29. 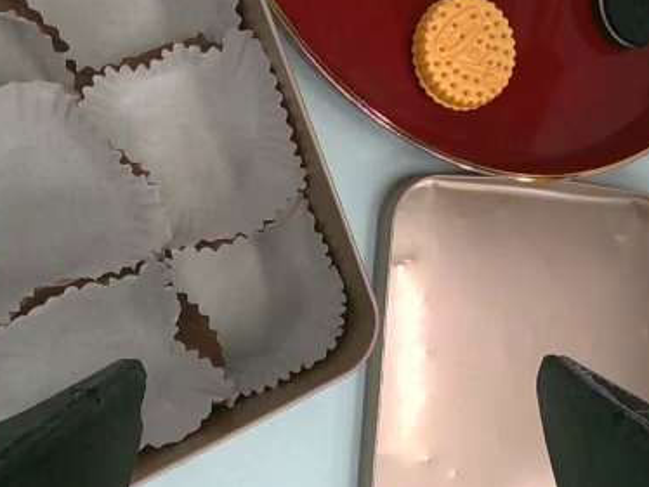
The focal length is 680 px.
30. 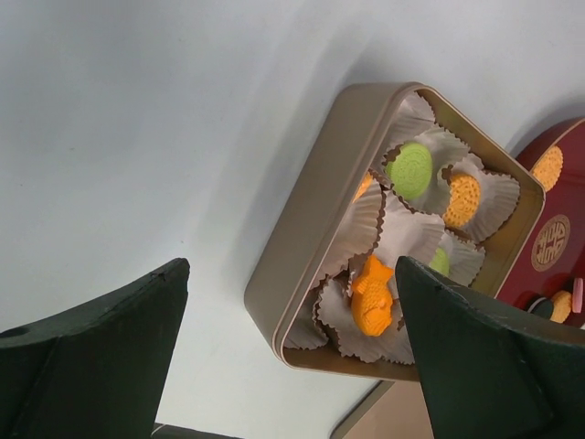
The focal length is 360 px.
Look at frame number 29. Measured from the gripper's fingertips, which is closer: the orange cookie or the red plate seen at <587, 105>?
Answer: The orange cookie
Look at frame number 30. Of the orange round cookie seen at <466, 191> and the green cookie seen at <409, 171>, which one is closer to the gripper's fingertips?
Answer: The green cookie
